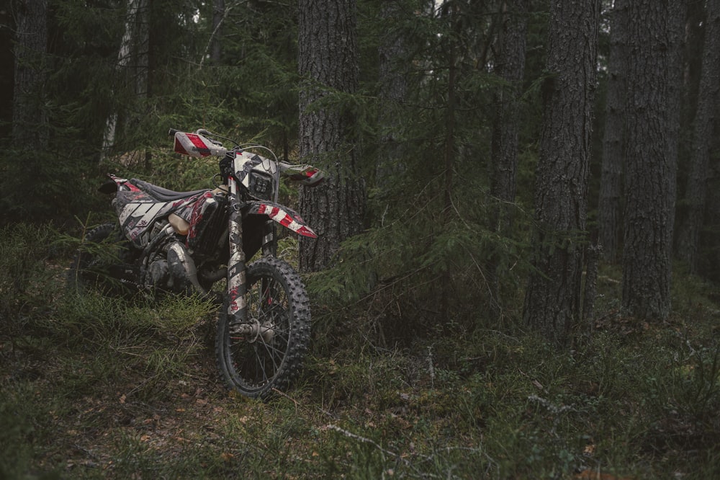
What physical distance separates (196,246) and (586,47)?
12.7 ft

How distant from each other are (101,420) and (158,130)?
6.40 meters

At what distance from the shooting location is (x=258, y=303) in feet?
14.4

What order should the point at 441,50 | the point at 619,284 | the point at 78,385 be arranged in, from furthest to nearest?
the point at 619,284, the point at 441,50, the point at 78,385

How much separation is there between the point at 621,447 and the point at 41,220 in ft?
27.9

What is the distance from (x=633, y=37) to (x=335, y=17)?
520cm

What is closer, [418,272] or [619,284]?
[418,272]

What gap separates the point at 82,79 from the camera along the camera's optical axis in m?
9.73

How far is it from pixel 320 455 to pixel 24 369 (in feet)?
7.48

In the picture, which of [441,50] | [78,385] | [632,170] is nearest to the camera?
[78,385]

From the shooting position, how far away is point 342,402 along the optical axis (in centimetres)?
394

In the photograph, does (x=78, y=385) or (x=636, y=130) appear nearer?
(x=78, y=385)

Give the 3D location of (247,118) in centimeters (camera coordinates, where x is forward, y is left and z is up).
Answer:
(970, 195, 210)

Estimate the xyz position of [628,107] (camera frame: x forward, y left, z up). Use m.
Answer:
(8.30, -3.99, 1.97)

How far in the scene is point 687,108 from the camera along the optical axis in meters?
21.5

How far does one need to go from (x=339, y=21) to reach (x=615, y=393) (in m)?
4.03

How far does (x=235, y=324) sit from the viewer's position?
417cm

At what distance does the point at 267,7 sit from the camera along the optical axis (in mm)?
12758

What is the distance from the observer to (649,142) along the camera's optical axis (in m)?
8.05

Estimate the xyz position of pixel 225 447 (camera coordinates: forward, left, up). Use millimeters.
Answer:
(3211, 770, -1187)

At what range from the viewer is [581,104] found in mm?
4984

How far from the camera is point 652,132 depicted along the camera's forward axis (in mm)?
8094
